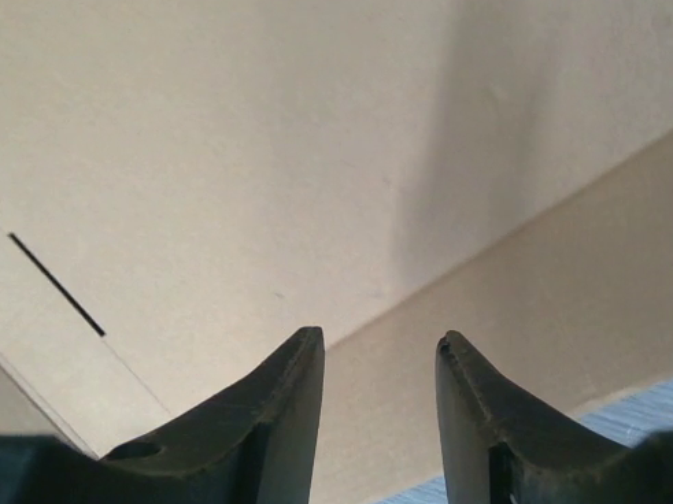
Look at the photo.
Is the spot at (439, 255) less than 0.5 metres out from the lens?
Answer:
Yes
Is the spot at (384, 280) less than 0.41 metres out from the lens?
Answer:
Yes
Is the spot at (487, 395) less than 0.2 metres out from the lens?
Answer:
Yes
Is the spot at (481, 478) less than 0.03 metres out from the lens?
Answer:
No
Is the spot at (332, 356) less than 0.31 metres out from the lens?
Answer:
Yes
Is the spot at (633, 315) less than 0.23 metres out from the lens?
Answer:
Yes
